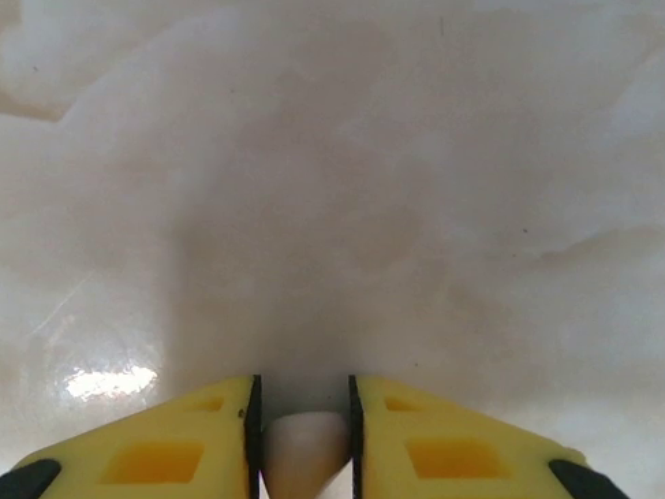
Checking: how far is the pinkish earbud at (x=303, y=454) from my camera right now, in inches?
3 in
